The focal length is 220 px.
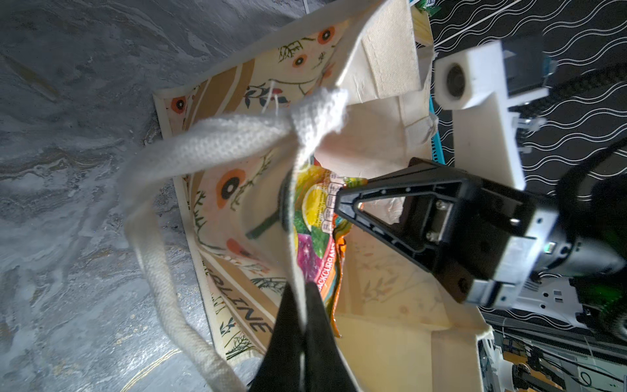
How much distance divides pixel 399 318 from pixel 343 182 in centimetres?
16.4

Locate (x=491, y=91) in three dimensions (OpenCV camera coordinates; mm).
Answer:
(107, -51, 126)

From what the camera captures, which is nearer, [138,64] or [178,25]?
[138,64]

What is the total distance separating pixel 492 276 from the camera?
131 mm

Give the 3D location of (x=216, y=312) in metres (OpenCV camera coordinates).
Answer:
(-0.125, 0.163, 0.299)

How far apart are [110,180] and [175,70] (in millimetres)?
176

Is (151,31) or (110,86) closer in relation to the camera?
(110,86)

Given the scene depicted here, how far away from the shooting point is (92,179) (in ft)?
0.820

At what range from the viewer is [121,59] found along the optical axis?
0.955ft

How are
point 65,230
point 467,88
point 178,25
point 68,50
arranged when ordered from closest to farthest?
point 467,88, point 65,230, point 68,50, point 178,25

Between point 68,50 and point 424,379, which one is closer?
point 424,379

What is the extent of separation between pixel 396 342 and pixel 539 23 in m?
0.804

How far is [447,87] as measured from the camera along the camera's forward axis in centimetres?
14.0

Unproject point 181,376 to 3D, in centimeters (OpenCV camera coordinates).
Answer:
(-15.2, 21.6, 26.4)

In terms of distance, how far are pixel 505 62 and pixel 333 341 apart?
0.521ft

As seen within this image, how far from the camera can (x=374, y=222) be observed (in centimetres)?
15.6

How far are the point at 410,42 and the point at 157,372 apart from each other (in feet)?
1.312

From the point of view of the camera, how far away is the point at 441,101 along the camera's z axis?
15.1cm

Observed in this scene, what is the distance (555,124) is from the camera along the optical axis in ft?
1.834

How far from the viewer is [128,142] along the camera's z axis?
27.8cm

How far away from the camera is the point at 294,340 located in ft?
0.205

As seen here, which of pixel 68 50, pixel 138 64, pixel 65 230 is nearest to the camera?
pixel 65 230

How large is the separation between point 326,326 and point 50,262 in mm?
305
